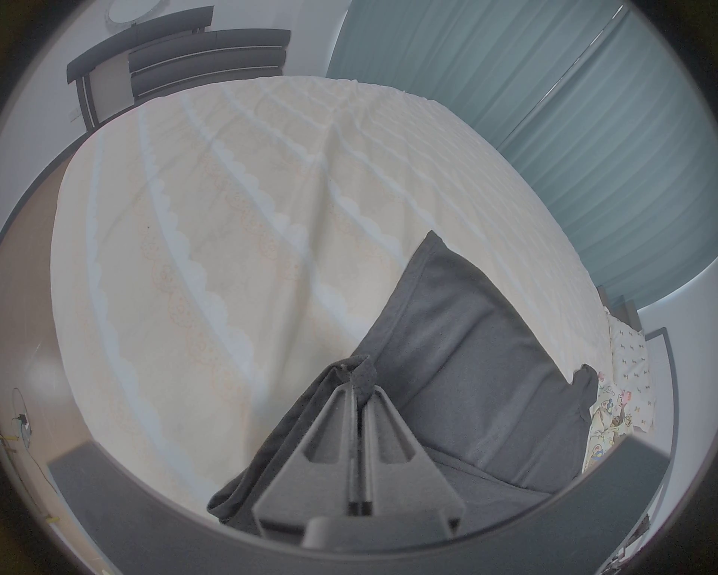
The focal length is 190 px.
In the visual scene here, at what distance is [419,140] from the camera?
0.335 meters

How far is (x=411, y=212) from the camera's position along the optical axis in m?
0.209

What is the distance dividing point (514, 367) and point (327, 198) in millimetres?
266

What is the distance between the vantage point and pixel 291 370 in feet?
0.360

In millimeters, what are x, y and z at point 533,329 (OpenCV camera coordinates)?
(254, 60, 218)

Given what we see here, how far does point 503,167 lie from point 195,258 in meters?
0.988

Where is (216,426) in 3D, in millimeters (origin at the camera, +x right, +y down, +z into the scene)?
(-82, 80, 82)

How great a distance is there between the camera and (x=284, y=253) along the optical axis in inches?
5.18

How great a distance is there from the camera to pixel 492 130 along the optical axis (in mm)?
861

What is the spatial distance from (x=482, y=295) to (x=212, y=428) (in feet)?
0.838

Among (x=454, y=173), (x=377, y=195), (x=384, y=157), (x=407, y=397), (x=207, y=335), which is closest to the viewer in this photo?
(x=207, y=335)

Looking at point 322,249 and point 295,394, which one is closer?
point 295,394

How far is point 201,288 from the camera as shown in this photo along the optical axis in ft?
0.356

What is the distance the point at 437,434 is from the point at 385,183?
0.256 m

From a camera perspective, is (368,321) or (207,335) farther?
(368,321)

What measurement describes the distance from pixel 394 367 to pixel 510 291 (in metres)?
0.215

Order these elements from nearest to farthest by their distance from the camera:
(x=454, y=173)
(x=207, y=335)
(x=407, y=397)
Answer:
(x=207, y=335), (x=407, y=397), (x=454, y=173)

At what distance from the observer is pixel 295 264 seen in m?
0.127

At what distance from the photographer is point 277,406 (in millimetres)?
99

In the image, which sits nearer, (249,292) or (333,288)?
(249,292)

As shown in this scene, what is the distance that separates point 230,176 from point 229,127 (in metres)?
0.114

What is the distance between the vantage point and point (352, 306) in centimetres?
14.2

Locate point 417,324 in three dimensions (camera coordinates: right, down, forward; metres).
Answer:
(0.048, 0.029, 0.149)
